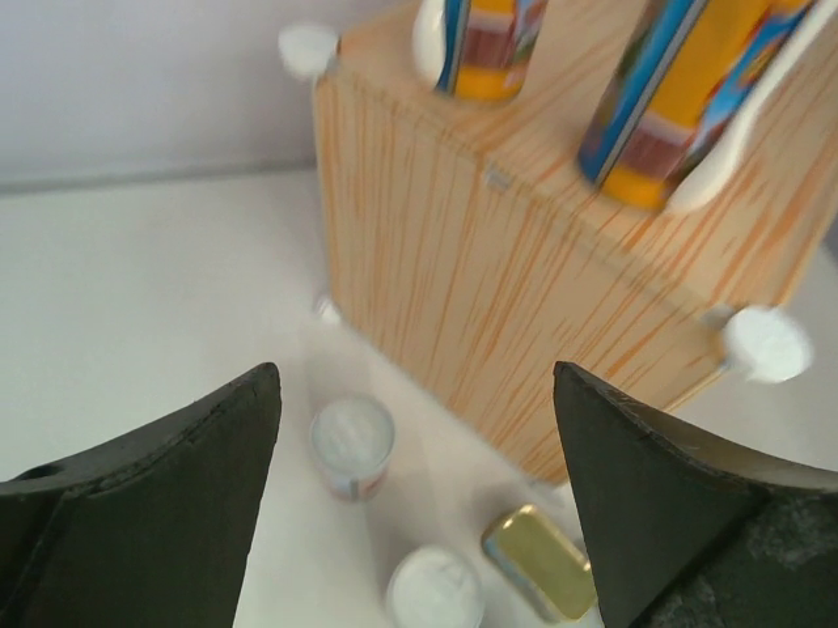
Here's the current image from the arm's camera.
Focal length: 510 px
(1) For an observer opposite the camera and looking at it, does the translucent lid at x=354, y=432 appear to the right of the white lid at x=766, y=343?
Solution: yes
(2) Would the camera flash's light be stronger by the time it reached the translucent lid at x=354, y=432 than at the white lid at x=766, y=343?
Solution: no
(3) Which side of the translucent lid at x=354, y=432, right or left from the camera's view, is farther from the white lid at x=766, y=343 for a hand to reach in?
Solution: left
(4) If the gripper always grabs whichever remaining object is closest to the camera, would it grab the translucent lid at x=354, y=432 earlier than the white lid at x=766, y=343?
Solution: no
